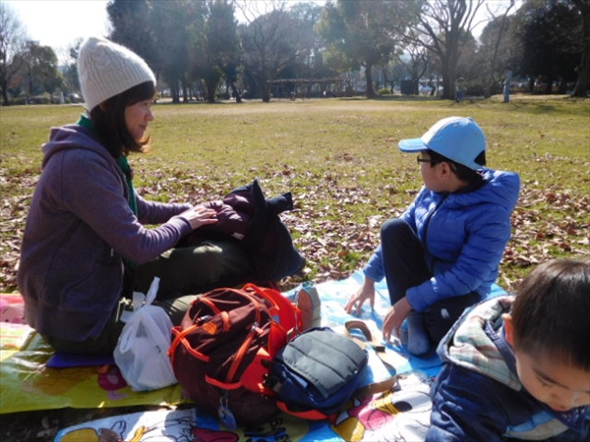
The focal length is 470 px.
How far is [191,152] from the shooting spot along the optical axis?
12.3 m

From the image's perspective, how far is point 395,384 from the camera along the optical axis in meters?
2.69

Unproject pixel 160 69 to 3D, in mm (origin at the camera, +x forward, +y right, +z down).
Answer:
(48125, -13714, -15522)

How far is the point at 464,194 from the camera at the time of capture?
114 inches

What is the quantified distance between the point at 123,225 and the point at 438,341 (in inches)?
78.3

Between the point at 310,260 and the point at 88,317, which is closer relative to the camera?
the point at 88,317

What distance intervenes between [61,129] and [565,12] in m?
45.6

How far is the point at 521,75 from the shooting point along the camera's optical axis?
4475cm

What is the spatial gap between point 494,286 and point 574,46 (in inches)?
1616

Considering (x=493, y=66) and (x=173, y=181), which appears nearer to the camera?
(x=173, y=181)

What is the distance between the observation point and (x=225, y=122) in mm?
21906

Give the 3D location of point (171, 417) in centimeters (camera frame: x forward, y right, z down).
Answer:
(246, -64, 103)

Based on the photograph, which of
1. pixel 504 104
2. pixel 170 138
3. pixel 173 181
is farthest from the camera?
pixel 504 104

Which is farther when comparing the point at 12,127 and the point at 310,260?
the point at 12,127

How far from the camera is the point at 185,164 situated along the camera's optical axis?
415 inches

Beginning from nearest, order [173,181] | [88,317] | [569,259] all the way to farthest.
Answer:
1. [569,259]
2. [88,317]
3. [173,181]

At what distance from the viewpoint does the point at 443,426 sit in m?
1.87

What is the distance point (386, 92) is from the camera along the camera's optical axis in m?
62.9

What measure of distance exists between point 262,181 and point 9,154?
7.11 m

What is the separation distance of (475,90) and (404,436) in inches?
2051

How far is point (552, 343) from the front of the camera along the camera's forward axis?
5.18 feet

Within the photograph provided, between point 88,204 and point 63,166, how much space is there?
23cm

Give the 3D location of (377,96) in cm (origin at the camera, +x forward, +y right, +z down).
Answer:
(5231, 912, -1381)
